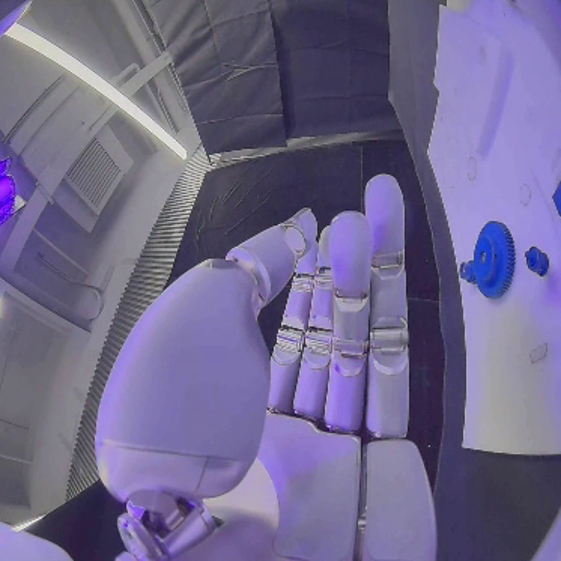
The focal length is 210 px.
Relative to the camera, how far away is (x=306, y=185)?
105.0 cm

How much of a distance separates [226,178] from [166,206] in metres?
0.546

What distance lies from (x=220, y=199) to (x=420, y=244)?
3.613 feet

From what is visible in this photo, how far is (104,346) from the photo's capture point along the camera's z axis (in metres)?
1.002

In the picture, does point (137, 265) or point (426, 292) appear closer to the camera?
point (426, 292)

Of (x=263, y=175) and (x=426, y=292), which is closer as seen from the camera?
(x=426, y=292)

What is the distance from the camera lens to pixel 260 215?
1.044 m

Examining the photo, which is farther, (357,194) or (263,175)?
(263,175)

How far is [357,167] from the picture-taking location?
3.334 feet

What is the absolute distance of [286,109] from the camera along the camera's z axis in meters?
1.074

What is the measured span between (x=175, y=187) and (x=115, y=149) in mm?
673

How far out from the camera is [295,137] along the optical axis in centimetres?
120.1

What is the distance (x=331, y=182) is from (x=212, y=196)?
0.741 meters

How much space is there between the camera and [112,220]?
1305 mm

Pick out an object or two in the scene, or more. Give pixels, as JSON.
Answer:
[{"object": "gear", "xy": [495, 257]}]

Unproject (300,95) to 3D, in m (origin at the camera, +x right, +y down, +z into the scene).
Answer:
(0.135, -0.844, 1.005)

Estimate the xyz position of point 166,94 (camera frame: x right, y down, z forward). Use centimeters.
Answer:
(-132.6, -188.1, 188.1)

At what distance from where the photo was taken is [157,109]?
178.7 centimetres
